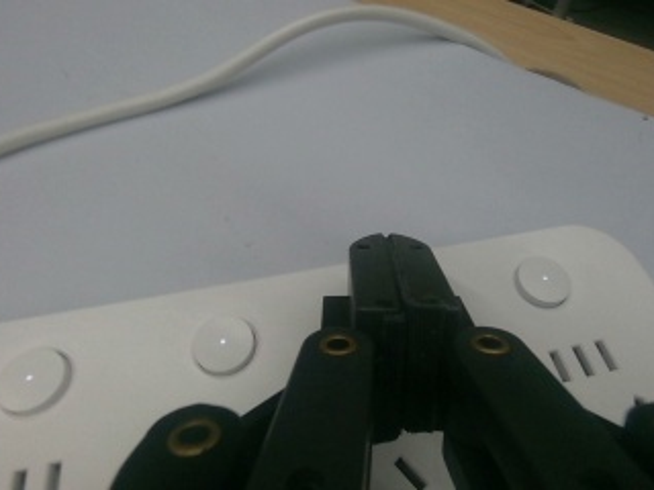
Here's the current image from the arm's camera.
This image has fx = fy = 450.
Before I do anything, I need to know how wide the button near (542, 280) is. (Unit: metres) 0.014 metres
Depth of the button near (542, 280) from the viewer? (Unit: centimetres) 11.7 centimetres
